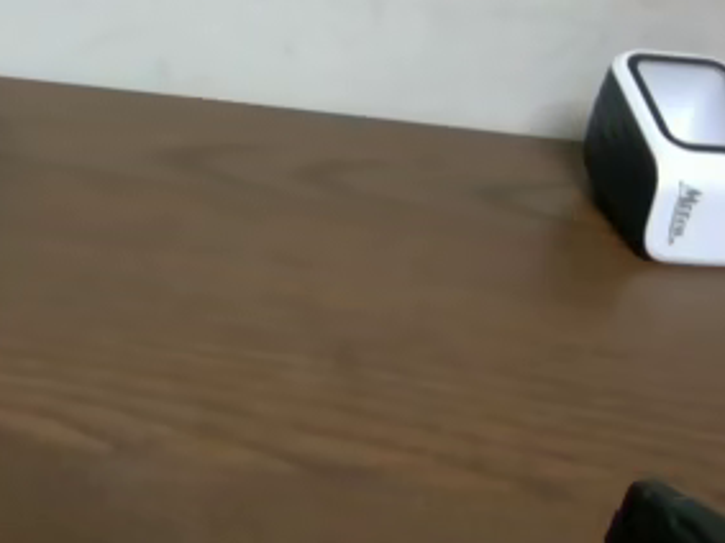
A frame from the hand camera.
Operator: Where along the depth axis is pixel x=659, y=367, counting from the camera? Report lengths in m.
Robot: 0.434 m or so.
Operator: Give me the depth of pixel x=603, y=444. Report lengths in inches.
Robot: I'd estimate 14.9 in.
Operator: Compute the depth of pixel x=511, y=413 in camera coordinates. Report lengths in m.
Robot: Pixel x=511, y=413 sits about 0.381 m away.
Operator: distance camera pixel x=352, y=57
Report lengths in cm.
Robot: Pixel x=352, y=57 sits about 60.3 cm away.
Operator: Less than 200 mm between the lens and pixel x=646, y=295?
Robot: nope
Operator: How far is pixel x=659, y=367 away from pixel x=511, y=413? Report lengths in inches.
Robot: 3.7 in or so.
